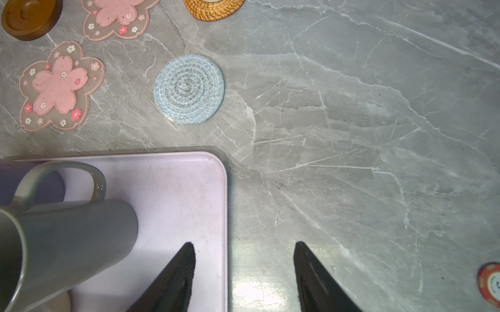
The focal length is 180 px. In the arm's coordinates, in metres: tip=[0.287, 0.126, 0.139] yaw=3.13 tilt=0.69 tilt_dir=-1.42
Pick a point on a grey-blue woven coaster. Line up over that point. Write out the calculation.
Grey-blue woven coaster: at (189, 89)
Spot straight below the gripper: (255, 217)
Gap right in the picture ≈ -0.093 m
Gap up in the picture ≈ 0.167 m
Picture right, in the arm's axes = (cos(yaw), sin(yaw)) = (cos(3.13), sin(3.13)) = (-1.000, 0.012)
Picture up, in the arm's axes = (-sin(yaw), cos(yaw)) = (-0.012, -1.000)
Move = gap right * picture right + gap up * picture up = -0.093 * (-1.000, 0.012) + 0.167 * (-0.012, -1.000) = (0.091, -0.168) m
Target = tip + move = (0.287, 0.126) + (0.091, -0.168) = (0.378, -0.042) m
Distance to move = sqrt(0.091^2 + (-0.168)^2) = 0.191 m
Lined up before moving (within 0.02 m)? 0.191 >= 0.02, so no
